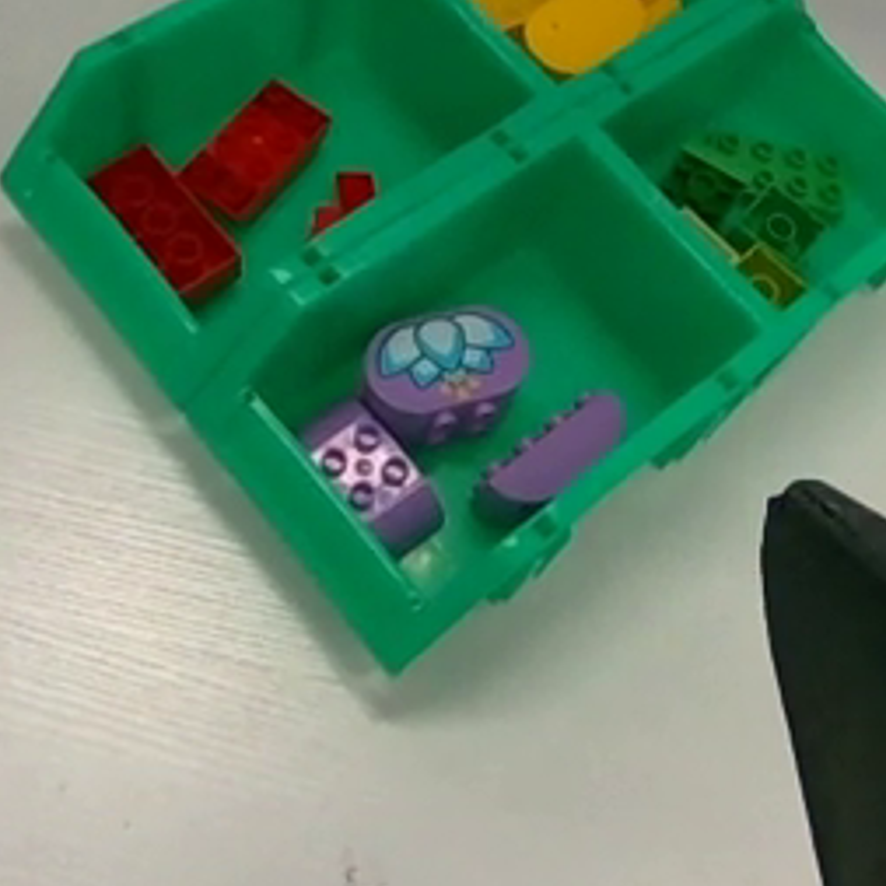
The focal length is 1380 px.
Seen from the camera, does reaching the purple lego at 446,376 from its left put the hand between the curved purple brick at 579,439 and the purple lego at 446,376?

no

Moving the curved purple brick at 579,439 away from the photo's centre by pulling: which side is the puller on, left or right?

right

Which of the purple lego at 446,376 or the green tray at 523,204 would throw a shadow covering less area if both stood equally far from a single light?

the purple lego

